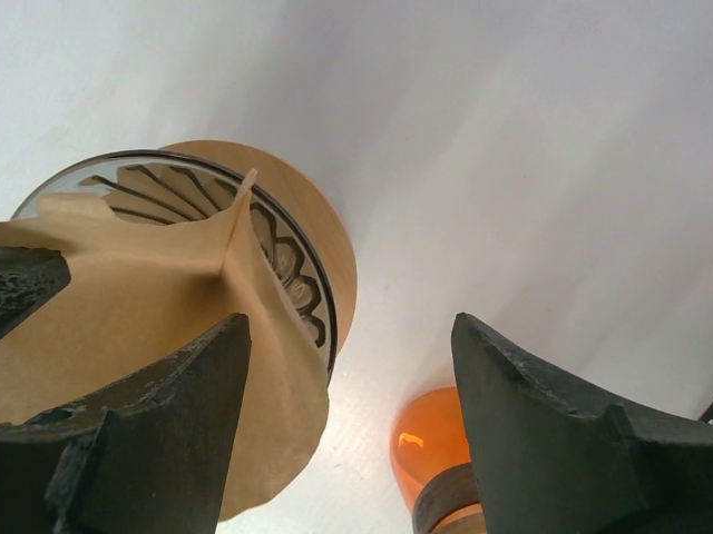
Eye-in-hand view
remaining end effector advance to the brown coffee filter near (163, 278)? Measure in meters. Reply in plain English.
The axial distance from the jaws to the brown coffee filter near (163, 278) is 0.006 meters.

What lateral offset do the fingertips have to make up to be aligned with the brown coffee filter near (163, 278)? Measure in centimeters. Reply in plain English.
The arm's lateral step to align the jaws with the brown coffee filter near (163, 278) is 5.6 centimeters left.

